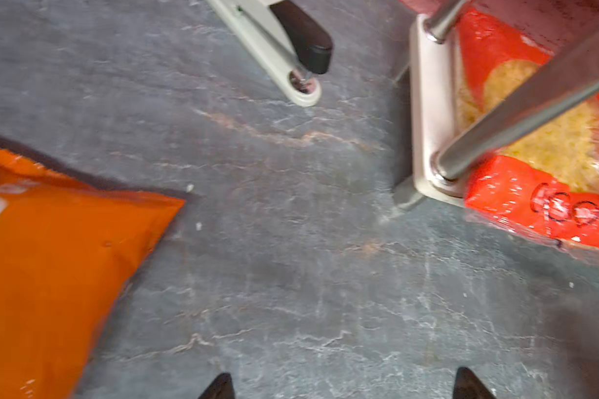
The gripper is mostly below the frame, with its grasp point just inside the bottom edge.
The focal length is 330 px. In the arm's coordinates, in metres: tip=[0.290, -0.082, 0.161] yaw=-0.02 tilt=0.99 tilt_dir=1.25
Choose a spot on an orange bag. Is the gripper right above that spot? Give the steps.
Orange bag: pixel (11, 249)
Spot straight below the gripper: (246, 383)
Gap right in the picture ≈ -0.122 m
Gap up in the picture ≈ 0.054 m
Picture right, in the arm's axes = (cos(yaw), sin(yaw)) = (cos(-0.02), sin(-0.02)) = (1.000, -0.020)
Picture up, in the arm's axes = (-sin(yaw), cos(yaw)) = (0.020, 1.000)
Move = gap right * picture right + gap up * picture up = -0.122 * (1.000, -0.020) + 0.054 * (0.020, 1.000) = (-0.121, 0.056) m
New position = tip + move = (0.290, -0.082) + (-0.121, 0.056) = (0.169, -0.026) m
Length of the move = sqrt((-0.121)^2 + 0.056^2) = 0.133 m
Lined up (within 0.02 m)? 0.133 >= 0.02, so no
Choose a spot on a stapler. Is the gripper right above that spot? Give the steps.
Stapler: pixel (284, 38)
Spot straight below the gripper: (246, 383)
Gap right in the picture ≈ -0.005 m (as if seen from straight overhead; perspective puts the point's pixel right of the landing spot)
Gap up in the picture ≈ 0.252 m
Picture right, in the arm's axes = (cos(yaw), sin(yaw)) = (cos(-0.02), sin(-0.02)) = (1.000, -0.020)
Picture up, in the arm's axes = (-sin(yaw), cos(yaw)) = (0.020, 1.000)
Move = gap right * picture right + gap up * picture up = -0.005 * (1.000, -0.020) + 0.252 * (0.020, 1.000) = (0.000, 0.252) m
New position = tip + move = (0.290, -0.082) + (0.000, 0.252) = (0.290, 0.170) m
Length of the move = sqrt(0.000^2 + 0.252^2) = 0.252 m
Lined up (within 0.02 m)? 0.252 >= 0.02, so no
